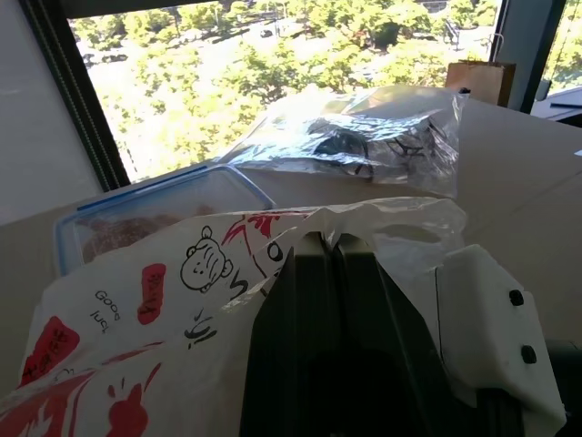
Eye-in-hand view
distance from camera to pixel (174,266) (m) = 0.15
pixel (360,136)/pixel (243,246) farther from lens = pixel (360,136)
pixel (175,257) z-depth (m) = 0.15
larger camera distance pixel (354,304) or pixel (230,276) = pixel (230,276)
pixel (99,225) depth from viewpoint (m) = 0.38
